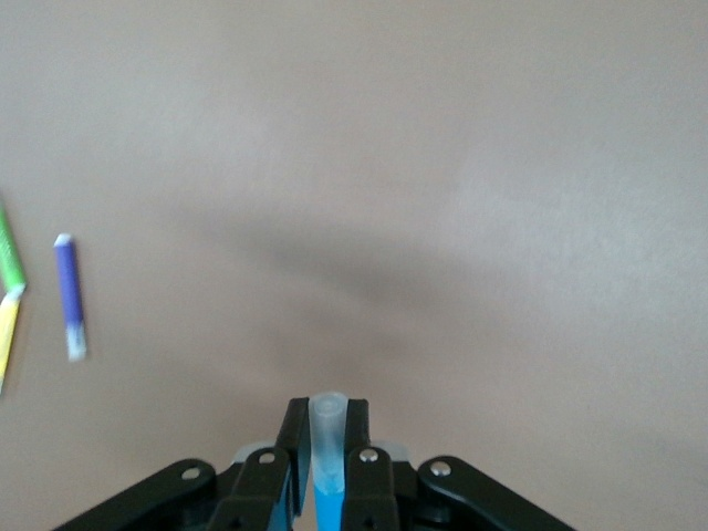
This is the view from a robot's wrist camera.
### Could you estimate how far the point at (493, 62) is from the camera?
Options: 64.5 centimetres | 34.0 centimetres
34.0 centimetres

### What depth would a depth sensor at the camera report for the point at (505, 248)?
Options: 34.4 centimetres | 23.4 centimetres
34.4 centimetres

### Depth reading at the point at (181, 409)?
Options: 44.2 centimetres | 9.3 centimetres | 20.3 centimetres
44.2 centimetres

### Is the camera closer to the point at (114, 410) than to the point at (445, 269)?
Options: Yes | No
No

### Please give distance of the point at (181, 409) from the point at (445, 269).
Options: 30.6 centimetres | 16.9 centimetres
30.6 centimetres

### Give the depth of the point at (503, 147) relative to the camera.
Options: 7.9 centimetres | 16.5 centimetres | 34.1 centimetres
34.1 centimetres

